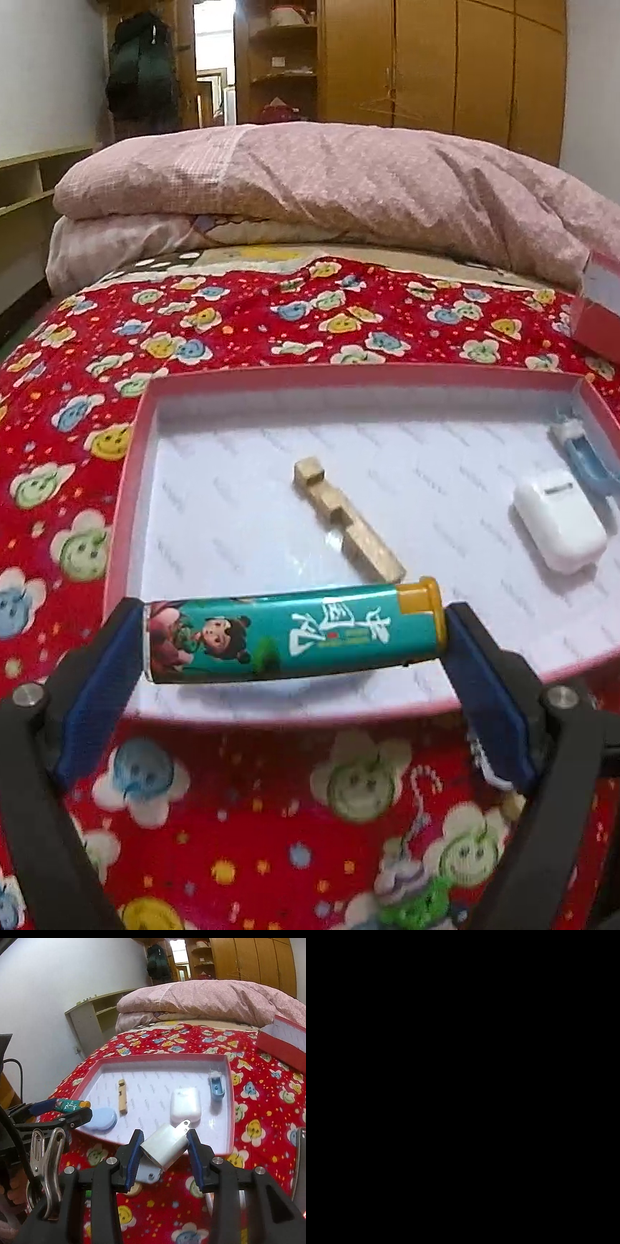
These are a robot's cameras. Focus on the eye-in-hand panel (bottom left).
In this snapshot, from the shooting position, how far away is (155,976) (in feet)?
7.541

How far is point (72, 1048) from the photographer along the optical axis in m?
1.361

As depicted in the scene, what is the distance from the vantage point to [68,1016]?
1210 millimetres

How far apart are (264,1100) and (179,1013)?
0.610 m

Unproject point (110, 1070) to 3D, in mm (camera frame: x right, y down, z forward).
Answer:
(-102, -47, 334)

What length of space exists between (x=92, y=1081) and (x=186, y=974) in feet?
10.681

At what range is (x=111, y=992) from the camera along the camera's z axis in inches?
65.42

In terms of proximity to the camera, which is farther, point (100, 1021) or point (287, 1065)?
point (100, 1021)

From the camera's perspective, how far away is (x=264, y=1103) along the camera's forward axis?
0.596 ft

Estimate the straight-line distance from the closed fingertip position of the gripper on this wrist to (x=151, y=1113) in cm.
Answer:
9.8

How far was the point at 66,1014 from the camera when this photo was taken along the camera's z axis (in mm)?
1186

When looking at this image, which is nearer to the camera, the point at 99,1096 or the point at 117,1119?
the point at 117,1119

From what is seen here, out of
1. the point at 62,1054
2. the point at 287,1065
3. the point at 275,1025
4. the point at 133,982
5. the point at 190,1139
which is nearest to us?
the point at 190,1139

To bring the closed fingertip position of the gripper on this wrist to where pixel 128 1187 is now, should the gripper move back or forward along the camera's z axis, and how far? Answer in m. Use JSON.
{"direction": "back", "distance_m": 0.063}

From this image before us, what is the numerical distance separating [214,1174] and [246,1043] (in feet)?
1.336

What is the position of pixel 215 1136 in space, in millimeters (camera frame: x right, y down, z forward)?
(83, 60, 173)

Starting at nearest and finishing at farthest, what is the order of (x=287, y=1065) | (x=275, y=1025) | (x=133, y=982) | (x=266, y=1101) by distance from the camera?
(x=266, y=1101), (x=287, y=1065), (x=275, y=1025), (x=133, y=982)

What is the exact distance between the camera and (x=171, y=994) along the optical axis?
2.098 feet

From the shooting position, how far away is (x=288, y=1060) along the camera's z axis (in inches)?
8.75

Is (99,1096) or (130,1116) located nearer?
(130,1116)

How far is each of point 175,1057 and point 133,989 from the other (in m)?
1.820

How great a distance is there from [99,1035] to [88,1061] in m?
0.995

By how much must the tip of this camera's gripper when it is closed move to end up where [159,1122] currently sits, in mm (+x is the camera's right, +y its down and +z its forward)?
(-4, 5, 84)

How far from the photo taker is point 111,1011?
4.913 ft

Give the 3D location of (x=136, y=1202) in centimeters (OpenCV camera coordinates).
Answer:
(-2.4, 13.8, 14.2)

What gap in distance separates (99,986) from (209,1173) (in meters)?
2.129

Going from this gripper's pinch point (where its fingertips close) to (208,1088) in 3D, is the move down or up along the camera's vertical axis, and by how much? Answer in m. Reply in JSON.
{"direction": "up", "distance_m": 0.046}
